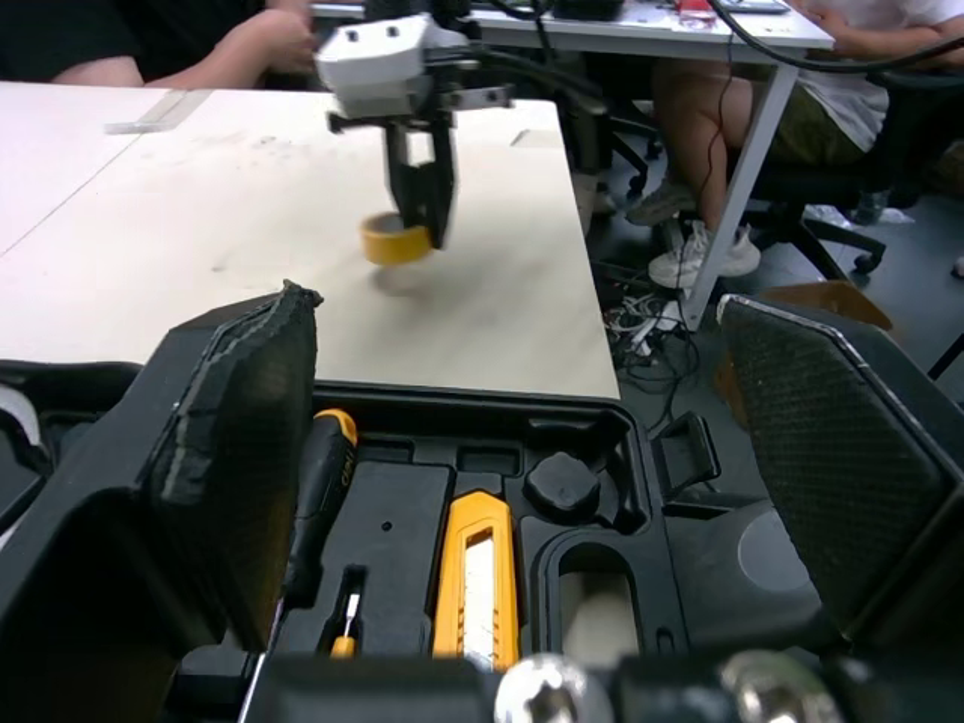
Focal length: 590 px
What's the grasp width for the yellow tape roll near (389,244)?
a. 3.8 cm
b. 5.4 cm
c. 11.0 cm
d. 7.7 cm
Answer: a
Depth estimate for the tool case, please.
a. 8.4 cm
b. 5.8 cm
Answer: b
